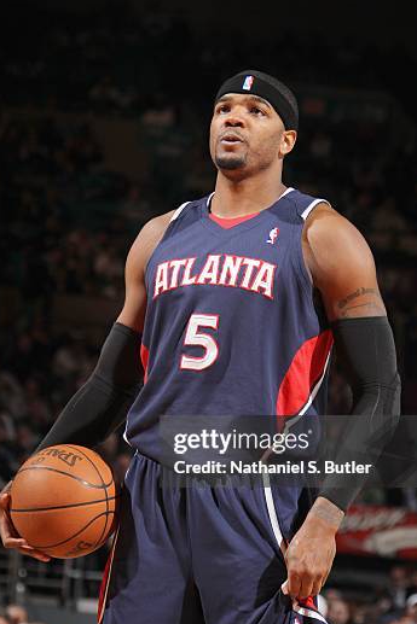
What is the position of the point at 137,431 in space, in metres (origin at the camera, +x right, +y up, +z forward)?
(-0.18, -0.31, 6.13)

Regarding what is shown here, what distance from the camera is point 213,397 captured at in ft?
19.4

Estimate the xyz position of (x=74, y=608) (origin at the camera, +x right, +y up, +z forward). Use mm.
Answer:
(-1035, -2294, 18535)

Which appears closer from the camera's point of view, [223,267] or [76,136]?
[223,267]

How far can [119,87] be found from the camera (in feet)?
103

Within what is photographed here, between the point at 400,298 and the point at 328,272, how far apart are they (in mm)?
21042

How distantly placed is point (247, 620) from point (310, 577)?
0.82 ft

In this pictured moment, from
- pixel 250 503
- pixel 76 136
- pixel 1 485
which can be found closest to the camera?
pixel 250 503

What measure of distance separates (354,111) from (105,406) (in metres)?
26.7

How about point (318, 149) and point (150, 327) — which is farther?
point (318, 149)

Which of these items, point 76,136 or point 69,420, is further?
point 76,136

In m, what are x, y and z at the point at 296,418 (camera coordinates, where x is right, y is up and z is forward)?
(0.22, -0.26, 5.94)

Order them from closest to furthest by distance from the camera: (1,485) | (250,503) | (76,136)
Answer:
(250,503) < (1,485) < (76,136)

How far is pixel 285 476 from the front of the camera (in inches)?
232

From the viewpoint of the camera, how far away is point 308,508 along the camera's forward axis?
5988 millimetres

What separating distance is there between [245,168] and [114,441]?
15.1m

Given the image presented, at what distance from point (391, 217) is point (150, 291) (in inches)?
916

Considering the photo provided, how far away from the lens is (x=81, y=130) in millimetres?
29709

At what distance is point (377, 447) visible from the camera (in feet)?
18.9

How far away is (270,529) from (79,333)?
20088mm

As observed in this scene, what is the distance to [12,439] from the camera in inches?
827

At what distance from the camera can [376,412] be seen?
5771mm

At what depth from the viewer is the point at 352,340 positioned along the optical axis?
19.4 feet
